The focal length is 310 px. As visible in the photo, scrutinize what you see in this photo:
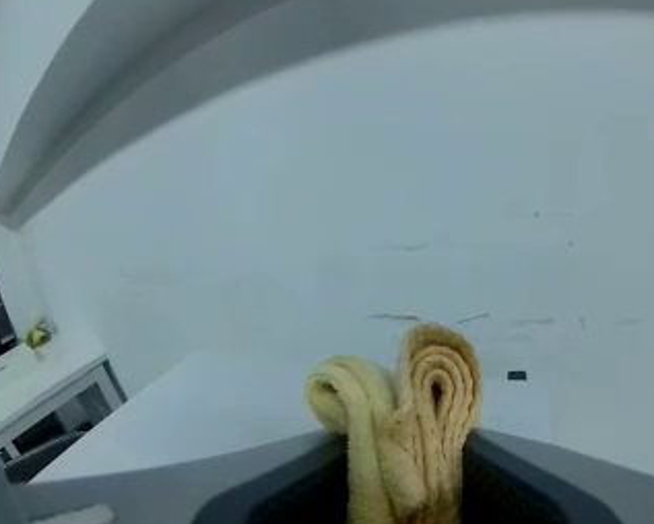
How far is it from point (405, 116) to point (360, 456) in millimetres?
341

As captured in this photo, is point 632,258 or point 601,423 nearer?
point 632,258

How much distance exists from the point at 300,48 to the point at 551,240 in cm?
39.3

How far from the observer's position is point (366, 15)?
32.1 centimetres

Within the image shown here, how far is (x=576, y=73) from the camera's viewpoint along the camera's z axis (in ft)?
0.717

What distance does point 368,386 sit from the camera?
0.096 m

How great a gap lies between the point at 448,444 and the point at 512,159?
0.299 m

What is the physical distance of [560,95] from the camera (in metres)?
0.234

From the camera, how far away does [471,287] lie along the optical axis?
1.112 feet

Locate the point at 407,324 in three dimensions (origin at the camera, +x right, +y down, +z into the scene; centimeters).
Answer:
(10.5, 8.4, 39.8)

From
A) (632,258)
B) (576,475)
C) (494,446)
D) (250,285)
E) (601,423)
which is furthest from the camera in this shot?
(250,285)

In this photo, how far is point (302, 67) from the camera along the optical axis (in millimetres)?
383

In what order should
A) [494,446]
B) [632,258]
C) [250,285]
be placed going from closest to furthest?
1. [494,446]
2. [632,258]
3. [250,285]

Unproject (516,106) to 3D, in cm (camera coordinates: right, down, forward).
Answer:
(18.5, -16.6, 26.2)

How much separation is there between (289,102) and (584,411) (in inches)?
22.78

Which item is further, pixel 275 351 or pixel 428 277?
pixel 275 351

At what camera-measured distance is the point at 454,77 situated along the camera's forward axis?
28.8 centimetres

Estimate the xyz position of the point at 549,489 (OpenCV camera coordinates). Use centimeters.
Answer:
(4.8, 5.4, 4.9)

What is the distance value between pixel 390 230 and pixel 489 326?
174mm

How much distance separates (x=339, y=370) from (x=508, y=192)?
28.8cm

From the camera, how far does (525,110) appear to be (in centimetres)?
25.8

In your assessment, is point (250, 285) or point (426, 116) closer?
point (426, 116)

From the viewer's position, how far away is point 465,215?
0.321 m
